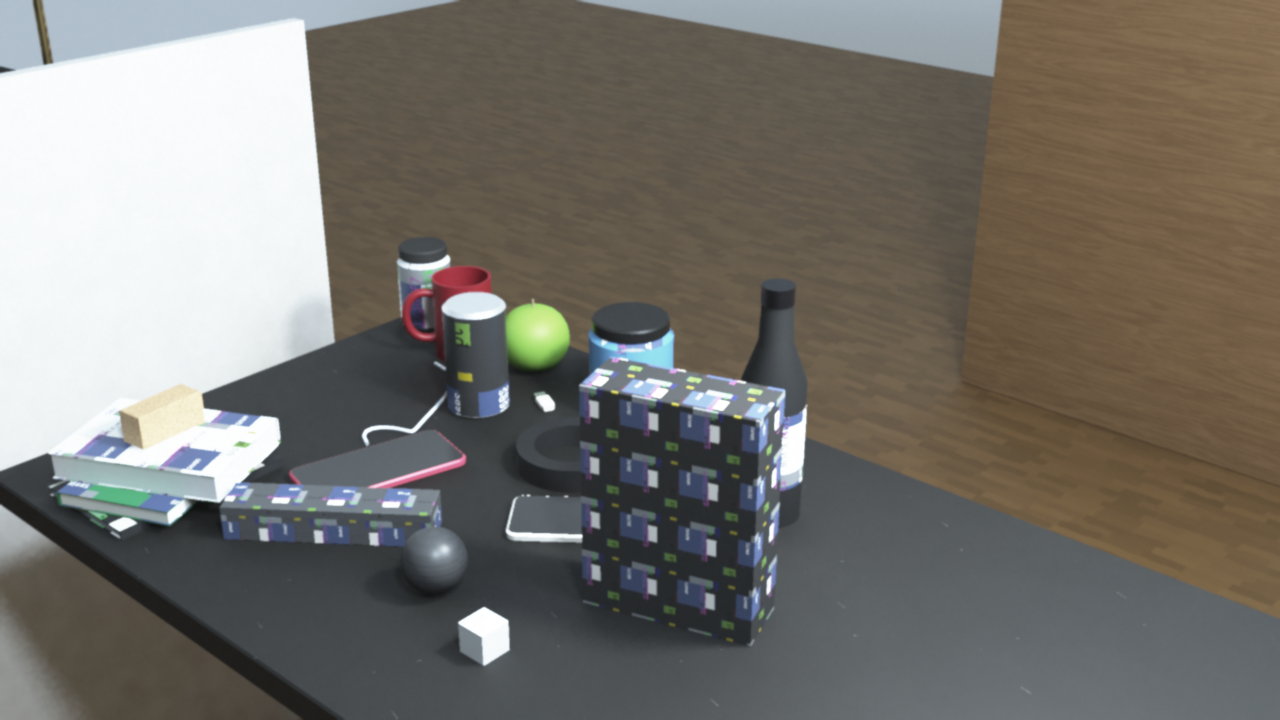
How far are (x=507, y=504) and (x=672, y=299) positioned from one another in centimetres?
239.0

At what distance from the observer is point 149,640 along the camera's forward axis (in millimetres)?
1948

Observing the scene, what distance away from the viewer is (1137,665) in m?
1.139

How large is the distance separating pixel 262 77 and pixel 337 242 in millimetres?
2302

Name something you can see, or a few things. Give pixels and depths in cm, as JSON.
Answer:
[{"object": "block", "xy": [483, 636], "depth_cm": 112.6}, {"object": "book", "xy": [171, 461], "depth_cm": 132.9}]

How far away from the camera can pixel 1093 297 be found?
9.812 ft

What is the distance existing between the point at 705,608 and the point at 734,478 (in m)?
0.128

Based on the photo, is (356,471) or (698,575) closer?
(698,575)

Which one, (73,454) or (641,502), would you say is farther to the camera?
(73,454)

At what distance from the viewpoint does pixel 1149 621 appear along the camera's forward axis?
3.914 ft

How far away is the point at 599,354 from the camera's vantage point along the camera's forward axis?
1.476m

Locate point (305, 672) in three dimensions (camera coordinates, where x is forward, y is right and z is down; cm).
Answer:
(112.8, -26.4, 24.6)

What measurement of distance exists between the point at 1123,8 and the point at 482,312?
5.898 feet

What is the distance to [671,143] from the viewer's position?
196.74 inches

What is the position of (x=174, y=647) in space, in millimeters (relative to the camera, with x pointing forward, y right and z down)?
(1984, -645, 399)

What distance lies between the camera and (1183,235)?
2.818m

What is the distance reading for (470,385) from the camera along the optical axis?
149.7 centimetres

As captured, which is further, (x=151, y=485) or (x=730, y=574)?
(x=151, y=485)
